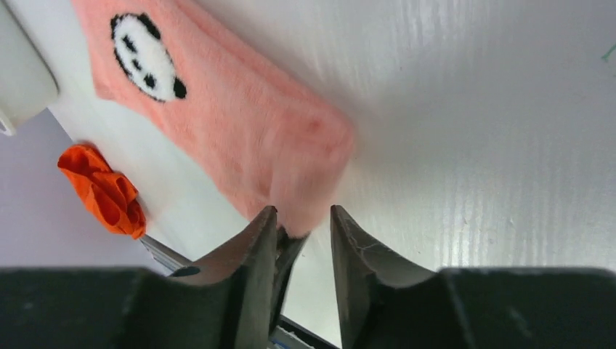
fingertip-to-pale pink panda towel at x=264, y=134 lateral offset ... 2.2 centimeters left
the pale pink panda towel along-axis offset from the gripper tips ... 4.5 centimeters
